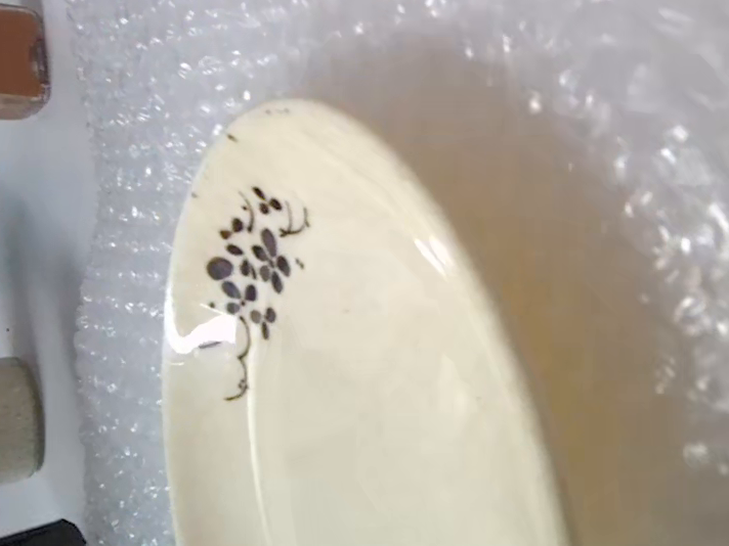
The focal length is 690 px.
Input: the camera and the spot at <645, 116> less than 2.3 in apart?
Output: no
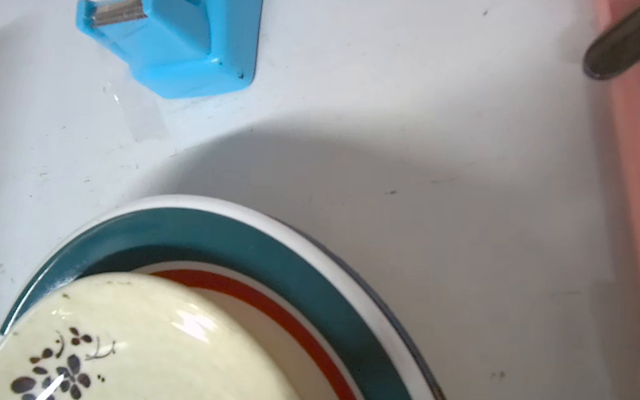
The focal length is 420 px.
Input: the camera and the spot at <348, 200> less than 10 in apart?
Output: yes
